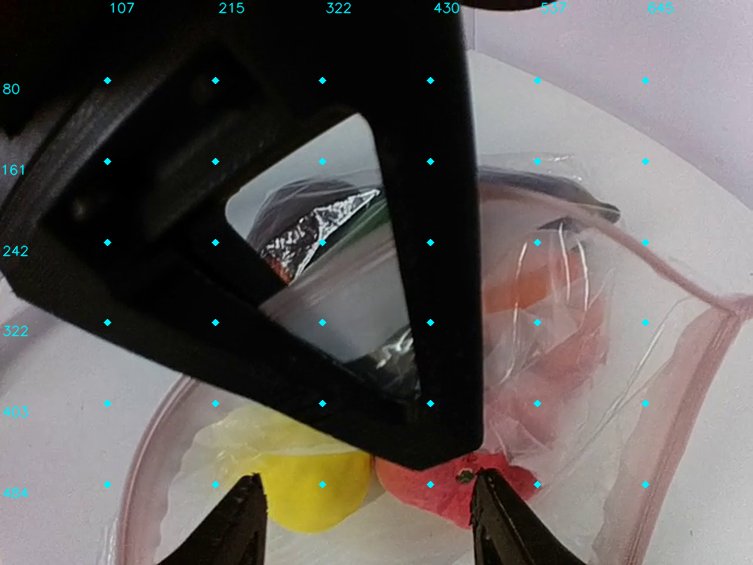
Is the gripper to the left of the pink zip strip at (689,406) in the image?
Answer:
Yep
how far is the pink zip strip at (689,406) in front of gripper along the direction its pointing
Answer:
Counting only the direction the gripper points, the pink zip strip at (689,406) is ahead of the jaw tips by 0.068m.
